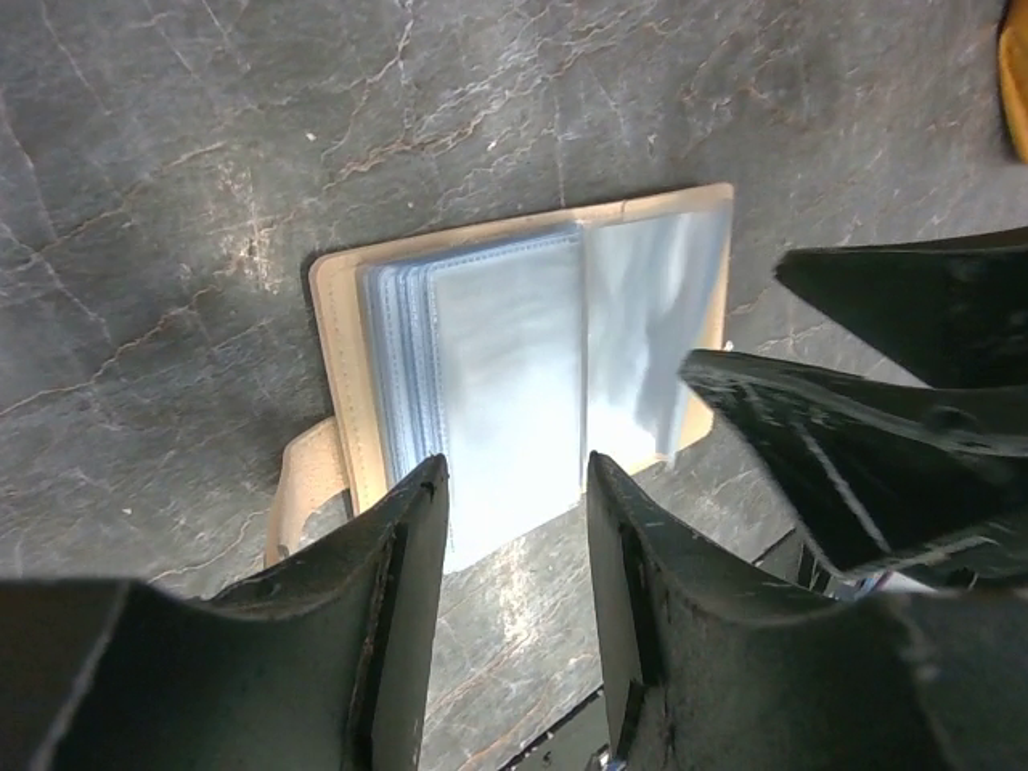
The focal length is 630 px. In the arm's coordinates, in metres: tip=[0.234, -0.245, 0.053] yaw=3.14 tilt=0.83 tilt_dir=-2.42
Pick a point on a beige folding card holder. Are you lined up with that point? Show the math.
Beige folding card holder: at (338, 456)
Spot straight below the gripper: (443, 429)
Error right in the picture ≈ -0.025 m
Error up in the picture ≈ -0.005 m
Picture right, in the arm's axes = (cos(yaw), sin(yaw)) = (cos(3.14), sin(3.14)) = (-1.000, 0.002)
Picture up, in the arm's axes = (-sin(yaw), cos(yaw)) = (-0.002, -1.000)
Move = error right × picture right + error up × picture up = -0.025 × (-1.000, 0.002) + (-0.005) × (-0.002, -1.000) = (0.025, 0.005) m
New position = tip + move = (0.234, -0.245) + (0.025, 0.005) = (0.259, -0.240) m
Distance to move = √(0.025² + 0.005²) = 0.025 m
Lined up (within 0.02 m)? 0.025 ≥ 0.02, so no
